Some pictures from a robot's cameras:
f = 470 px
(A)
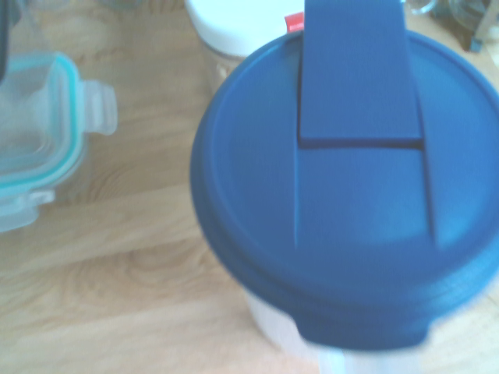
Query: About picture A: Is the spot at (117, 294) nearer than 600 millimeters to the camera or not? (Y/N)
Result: Y
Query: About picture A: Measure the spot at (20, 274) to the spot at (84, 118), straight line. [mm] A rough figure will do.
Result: 131 millimeters
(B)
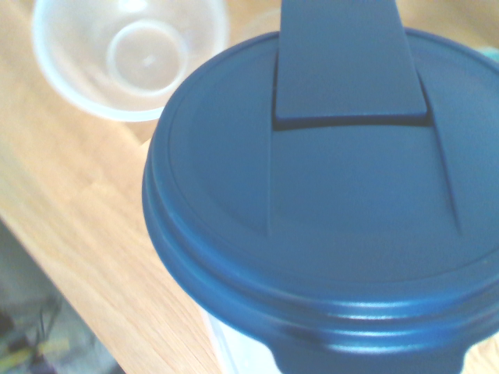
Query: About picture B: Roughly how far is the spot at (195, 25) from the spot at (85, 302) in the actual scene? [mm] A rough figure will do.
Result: 290 millimeters
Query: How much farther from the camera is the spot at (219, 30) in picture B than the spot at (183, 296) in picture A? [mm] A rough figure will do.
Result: 102 millimeters
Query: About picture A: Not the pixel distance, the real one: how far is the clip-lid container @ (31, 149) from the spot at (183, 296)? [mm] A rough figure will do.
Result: 155 millimeters
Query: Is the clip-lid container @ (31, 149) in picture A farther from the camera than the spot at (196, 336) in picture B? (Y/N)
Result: N
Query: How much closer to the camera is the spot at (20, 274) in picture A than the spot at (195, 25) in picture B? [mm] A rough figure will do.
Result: 102 millimeters
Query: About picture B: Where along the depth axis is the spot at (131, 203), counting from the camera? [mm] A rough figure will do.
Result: 468 millimeters
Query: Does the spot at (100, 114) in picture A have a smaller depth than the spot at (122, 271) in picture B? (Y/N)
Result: Y
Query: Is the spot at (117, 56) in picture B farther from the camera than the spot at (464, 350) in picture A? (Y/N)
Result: Y
